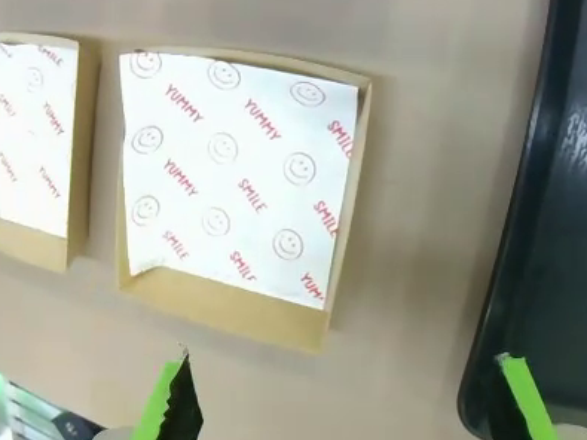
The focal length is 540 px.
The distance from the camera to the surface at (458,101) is 25.5 cm.
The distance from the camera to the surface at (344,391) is 31.4 cm.
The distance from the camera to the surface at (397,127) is 26.8 cm.
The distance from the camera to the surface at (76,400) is 39.2 cm.
